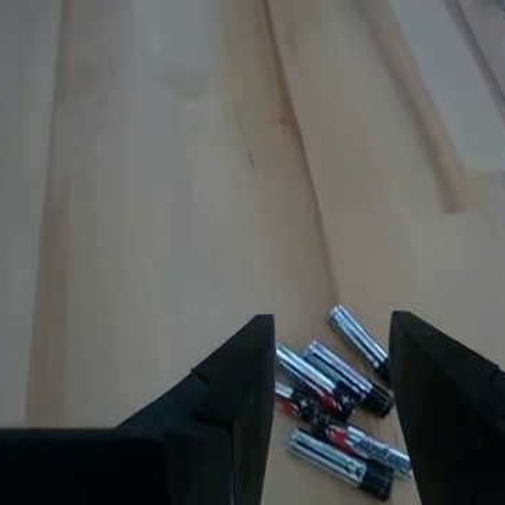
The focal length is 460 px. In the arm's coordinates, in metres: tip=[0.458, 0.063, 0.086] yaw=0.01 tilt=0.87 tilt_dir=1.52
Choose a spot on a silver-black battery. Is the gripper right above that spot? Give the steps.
Silver-black battery: at (365, 476)
Where the gripper would land: (290, 405)
Error right in the picture ≈ 0.029 m
Error up in the picture ≈ -0.026 m
Picture right, in the arm's axes = (cos(yaw), sin(yaw)) = (cos(0.01), sin(0.01)) = (1.000, 0.010)
Picture up, in the arm's axes = (-sin(yaw), cos(yaw)) = (-0.010, 1.000)
Move = error right × picture right + error up × picture up = 0.029 × (1.000, 0.010) + (-0.026) × (-0.010, 1.000) = (0.029, -0.026) m
New position = tip + move = (0.458, 0.063) + (0.029, -0.026) = (0.487, 0.037) m
Distance to move = √(0.029² + (-0.026)²) = 0.039 m
Lined up (within 0.02 m)? 0.039 ≥ 0.02, so no
